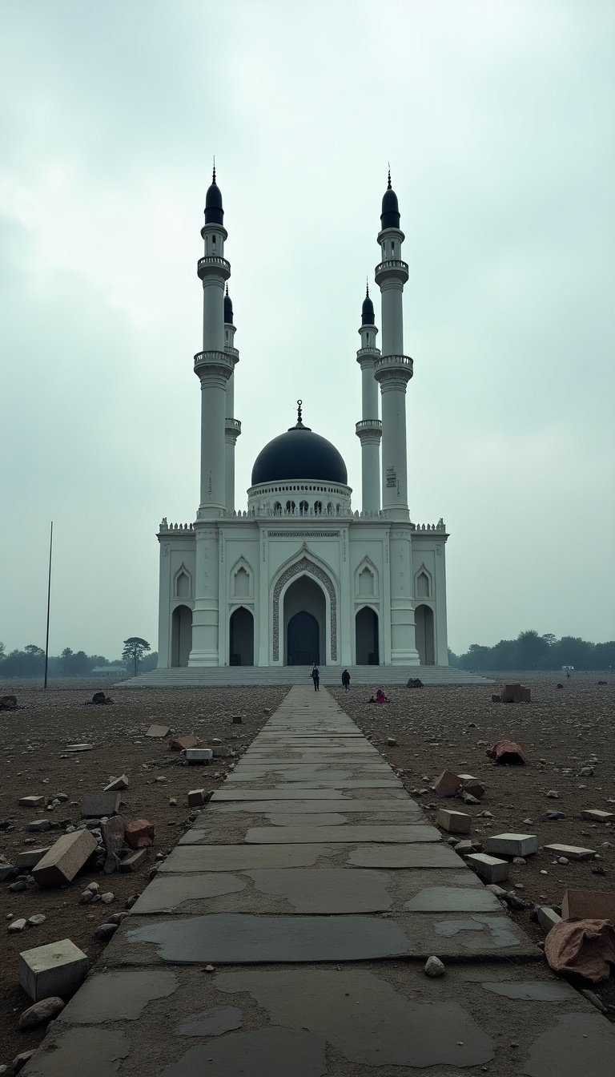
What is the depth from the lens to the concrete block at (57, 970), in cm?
256.8
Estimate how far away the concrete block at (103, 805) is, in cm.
527.7
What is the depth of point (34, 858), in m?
4.121
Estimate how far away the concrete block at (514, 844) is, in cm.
415.6
